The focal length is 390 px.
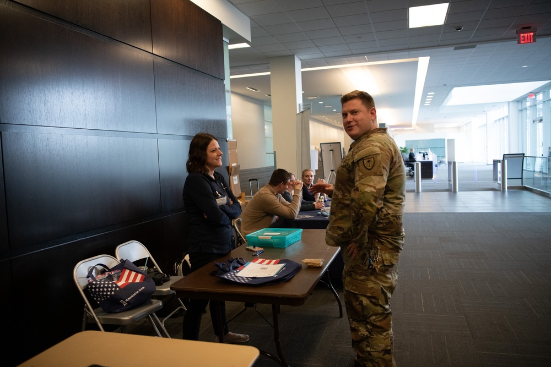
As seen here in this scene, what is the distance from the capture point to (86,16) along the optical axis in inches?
114

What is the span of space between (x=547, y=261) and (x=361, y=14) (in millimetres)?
4494

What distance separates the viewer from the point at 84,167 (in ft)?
9.26

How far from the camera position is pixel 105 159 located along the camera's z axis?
3.03m

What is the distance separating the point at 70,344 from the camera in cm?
145

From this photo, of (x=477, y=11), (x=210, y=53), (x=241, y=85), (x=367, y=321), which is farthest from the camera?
(x=241, y=85)

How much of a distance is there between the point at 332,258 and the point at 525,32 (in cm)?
748

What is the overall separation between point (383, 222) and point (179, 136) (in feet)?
8.56

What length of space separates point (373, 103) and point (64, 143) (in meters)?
2.04

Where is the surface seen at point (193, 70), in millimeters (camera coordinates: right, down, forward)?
(-937, -1290, 4469)

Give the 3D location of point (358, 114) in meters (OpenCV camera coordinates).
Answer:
(0.46, -0.39, 2.19)

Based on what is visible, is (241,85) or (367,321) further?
(241,85)

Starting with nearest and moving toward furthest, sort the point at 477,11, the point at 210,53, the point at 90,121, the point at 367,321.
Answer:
the point at 367,321
the point at 90,121
the point at 210,53
the point at 477,11

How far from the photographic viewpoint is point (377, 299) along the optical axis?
217 cm

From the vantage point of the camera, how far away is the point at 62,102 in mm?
2643

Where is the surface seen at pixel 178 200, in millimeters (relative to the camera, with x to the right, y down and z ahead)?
(-1008, 171, 4074)

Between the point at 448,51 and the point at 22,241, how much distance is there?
9.38 m

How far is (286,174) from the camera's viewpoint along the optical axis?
415cm

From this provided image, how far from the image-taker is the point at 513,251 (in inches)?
209

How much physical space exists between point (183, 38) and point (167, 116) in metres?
1.00

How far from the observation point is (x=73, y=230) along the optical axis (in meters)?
2.73

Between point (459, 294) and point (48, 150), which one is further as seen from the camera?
point (459, 294)

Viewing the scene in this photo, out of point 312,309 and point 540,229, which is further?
point 540,229
